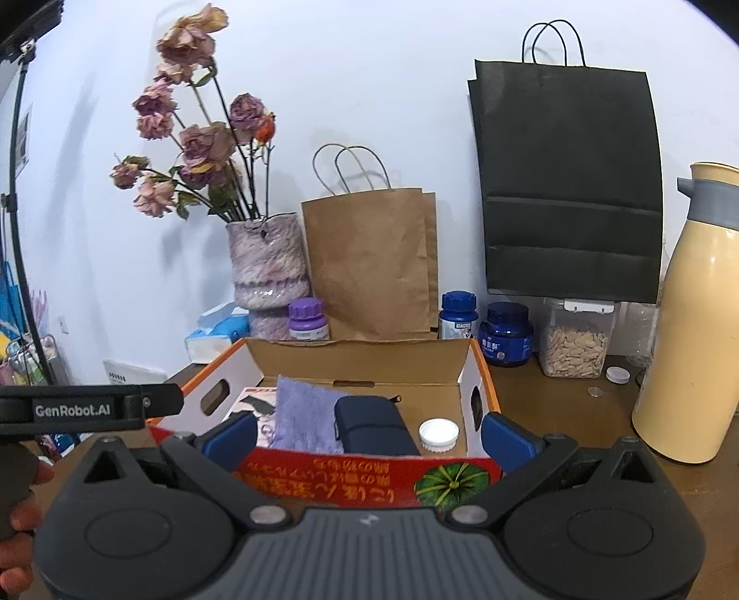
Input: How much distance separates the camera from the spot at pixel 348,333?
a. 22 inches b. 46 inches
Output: a
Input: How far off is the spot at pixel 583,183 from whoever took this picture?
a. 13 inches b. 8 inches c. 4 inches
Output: a
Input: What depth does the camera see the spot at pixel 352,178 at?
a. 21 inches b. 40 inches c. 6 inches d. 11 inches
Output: a
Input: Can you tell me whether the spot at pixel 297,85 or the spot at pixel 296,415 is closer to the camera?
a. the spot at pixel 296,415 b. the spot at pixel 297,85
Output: a
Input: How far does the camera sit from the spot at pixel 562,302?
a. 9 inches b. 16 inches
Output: b
